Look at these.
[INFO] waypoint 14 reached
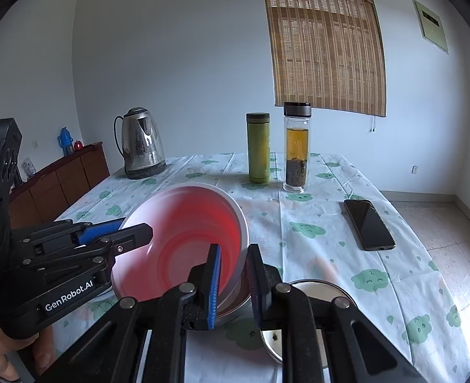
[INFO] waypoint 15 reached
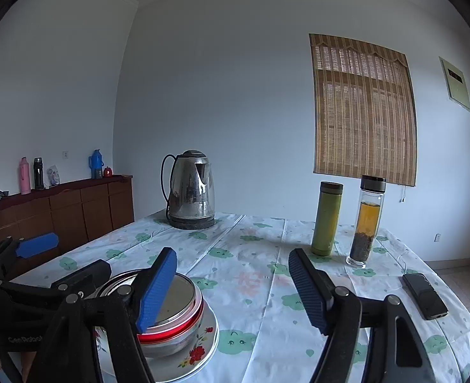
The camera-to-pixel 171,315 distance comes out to 0.14 m.
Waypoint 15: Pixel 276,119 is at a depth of 1.68 m.
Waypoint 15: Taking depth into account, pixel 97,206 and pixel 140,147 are 0.89 m apart.
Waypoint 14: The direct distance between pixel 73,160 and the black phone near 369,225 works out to 2.49 m.
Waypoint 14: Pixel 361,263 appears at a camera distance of 0.25 m.
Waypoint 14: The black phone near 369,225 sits 0.32 m from the camera.
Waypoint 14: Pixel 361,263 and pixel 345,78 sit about 1.84 m from each other.
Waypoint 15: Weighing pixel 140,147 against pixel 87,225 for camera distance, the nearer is pixel 87,225.
